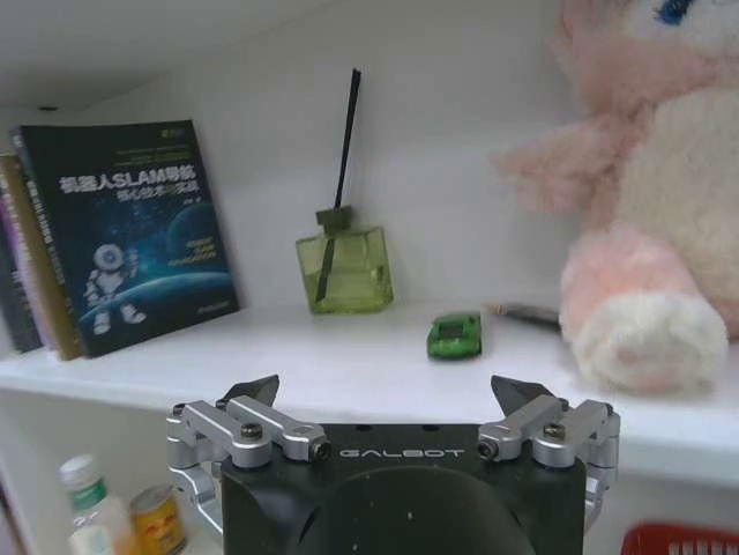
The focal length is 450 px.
* **pixel (265, 167) camera distance (meters):** 0.554
* **pixel (262, 360) camera distance (meters):** 0.402
* **pixel (534, 190) camera distance (meters):** 0.314
* **pixel (733, 305) camera distance (meters):** 0.258
* **pixel (590, 383) camera distance (meters):** 0.251
* **pixel (363, 252) camera distance (meters):** 0.471
